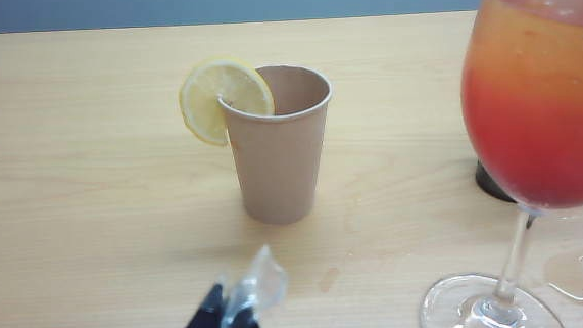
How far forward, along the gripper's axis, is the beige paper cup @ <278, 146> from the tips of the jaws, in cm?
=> 17.3 cm
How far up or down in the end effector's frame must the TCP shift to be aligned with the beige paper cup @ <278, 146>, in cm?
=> 7.2 cm down
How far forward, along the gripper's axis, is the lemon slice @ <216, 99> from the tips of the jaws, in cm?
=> 19.5 cm
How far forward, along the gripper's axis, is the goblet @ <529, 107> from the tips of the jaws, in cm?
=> 7.0 cm
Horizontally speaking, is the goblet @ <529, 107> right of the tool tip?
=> yes
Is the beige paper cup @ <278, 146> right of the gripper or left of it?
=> right
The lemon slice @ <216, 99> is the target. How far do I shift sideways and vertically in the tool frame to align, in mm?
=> 27 mm to the left, 52 mm down
